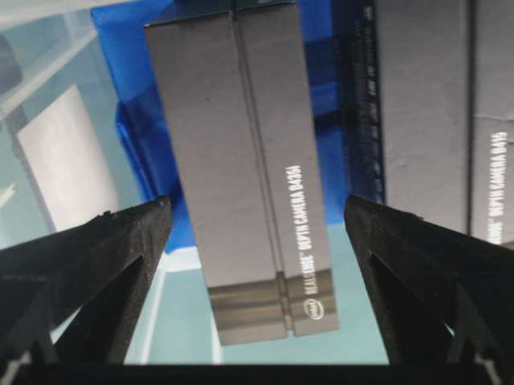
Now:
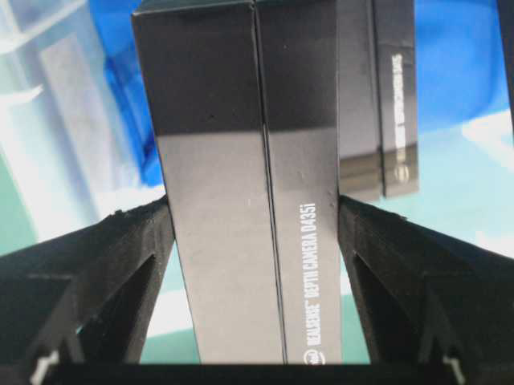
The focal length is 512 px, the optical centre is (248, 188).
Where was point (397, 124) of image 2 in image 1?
[490, 218]
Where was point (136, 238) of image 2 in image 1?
on the gripper
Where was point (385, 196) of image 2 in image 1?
hidden
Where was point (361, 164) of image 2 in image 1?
hidden
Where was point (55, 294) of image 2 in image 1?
on the gripper
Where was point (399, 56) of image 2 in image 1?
[502, 134]
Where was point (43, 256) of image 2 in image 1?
on the gripper
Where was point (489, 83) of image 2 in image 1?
out of view
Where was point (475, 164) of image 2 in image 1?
out of view
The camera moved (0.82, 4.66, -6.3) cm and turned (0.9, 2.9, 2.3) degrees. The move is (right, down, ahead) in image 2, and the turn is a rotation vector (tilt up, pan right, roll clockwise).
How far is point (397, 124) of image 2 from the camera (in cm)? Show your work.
Match in image 1: (490, 218)
Lens distortion: small
Corrected for the turn = (490, 218) rotated by (-0.9, -2.9, -2.3) degrees = (460, 216)
Parallax in y = 216 − 124 = 92 px
Pixels from centre = 216 − 188 = 28 px
Depth = (focal length × move down − pixels from centre × move ahead) ÷ parallax = (512 × 4.66 − 28 × (-6.3)) ÷ 92 = (2385.92 − (-176.4)) ÷ 92 = 2562.32 ÷ 92 = 27.9 cm
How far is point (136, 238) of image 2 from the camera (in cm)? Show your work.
Match in image 1: it moves with the camera, so can't triangulate
Depth by eye ≈ 12.5 cm
